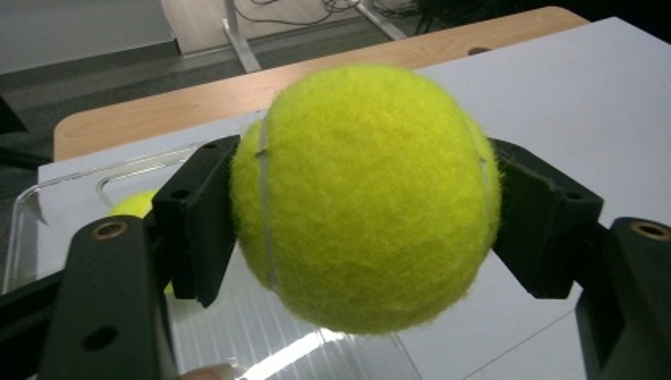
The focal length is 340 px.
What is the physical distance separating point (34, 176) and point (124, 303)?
145.5 cm

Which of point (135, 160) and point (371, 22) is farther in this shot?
point (371, 22)

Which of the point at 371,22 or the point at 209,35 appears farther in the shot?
the point at 371,22

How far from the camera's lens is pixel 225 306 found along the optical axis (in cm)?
23.2

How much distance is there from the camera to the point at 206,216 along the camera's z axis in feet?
0.255

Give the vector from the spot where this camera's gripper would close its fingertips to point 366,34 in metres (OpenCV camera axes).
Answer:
(0.164, -0.850, 1.767)

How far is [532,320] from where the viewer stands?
0.783 feet

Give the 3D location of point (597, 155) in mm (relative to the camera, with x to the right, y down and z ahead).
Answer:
(268, -35, 348)

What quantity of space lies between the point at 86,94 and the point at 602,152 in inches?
68.17

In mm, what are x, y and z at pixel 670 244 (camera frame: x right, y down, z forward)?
(65, 11, 67)

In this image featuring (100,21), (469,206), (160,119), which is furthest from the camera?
(100,21)

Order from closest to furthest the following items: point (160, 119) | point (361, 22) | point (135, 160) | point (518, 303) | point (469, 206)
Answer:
point (469, 206)
point (135, 160)
point (518, 303)
point (160, 119)
point (361, 22)

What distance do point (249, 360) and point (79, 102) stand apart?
1602mm

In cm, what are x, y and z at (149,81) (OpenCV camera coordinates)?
(-81.4, -47.6, 149.3)

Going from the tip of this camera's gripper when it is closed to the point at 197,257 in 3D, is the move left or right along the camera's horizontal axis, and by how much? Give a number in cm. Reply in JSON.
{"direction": "left", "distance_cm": 3.6}

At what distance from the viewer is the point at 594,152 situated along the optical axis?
352 mm

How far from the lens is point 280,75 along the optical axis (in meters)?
0.449

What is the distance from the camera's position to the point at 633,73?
1.490ft

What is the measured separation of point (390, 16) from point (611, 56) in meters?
1.735

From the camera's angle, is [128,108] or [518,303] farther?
[128,108]

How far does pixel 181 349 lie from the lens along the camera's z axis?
0.698ft

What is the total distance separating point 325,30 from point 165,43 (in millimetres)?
809

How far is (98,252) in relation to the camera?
0.216 feet

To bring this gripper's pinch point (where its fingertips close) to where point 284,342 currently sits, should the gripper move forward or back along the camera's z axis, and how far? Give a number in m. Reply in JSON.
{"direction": "forward", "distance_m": 0.111}

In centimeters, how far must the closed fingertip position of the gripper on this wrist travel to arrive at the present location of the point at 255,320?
16.0

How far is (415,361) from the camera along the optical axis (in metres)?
0.218

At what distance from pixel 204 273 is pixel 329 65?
1.425 feet
